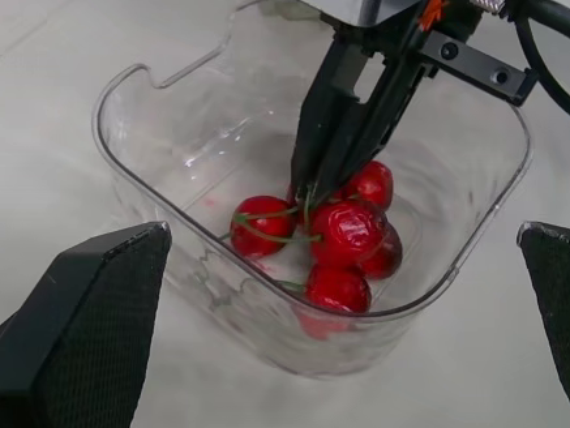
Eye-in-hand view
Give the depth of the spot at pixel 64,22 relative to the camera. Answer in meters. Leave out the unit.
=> 0.338
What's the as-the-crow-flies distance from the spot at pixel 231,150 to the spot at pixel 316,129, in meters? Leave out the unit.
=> 0.094
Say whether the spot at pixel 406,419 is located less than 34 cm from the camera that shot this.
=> Yes.
